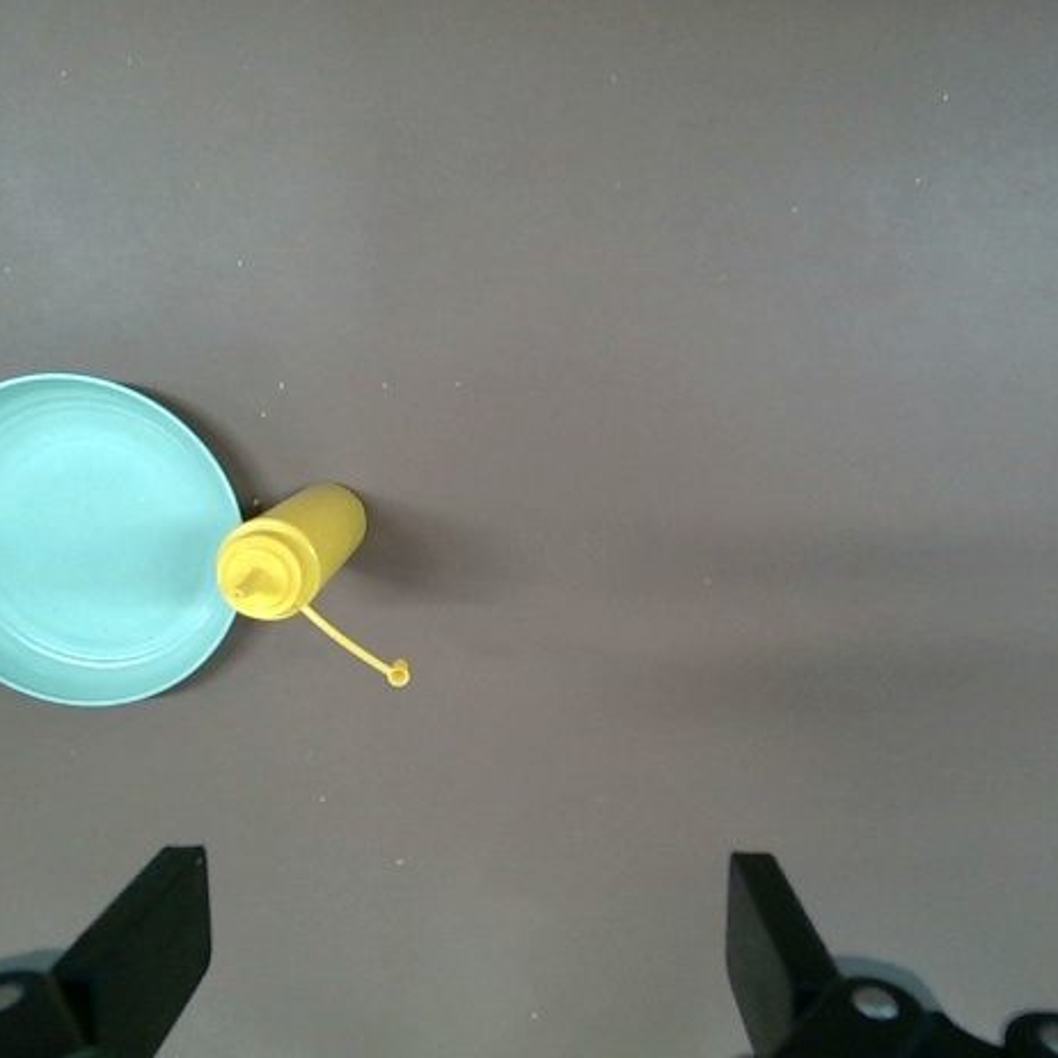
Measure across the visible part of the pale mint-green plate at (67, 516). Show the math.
Actual size ≈ 19.6 cm
Edges: (57, 700), (80, 376)
Size in pixels = √((80 - 57)² + (700 - 376)²) = 325 px
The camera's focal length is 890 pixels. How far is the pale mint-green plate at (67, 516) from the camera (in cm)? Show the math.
Distance from the camera = focal length · actual size / size in pixels = 890 · 19.6 / 325 = 53.7 cm
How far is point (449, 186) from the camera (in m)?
0.50
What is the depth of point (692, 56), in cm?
48.8
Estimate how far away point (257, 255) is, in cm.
50.5
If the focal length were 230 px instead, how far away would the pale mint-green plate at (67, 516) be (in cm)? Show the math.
Distance from the camera = focal length · actual size / size in pixels = 230 · 19.6 / 325 = 13.9 cm
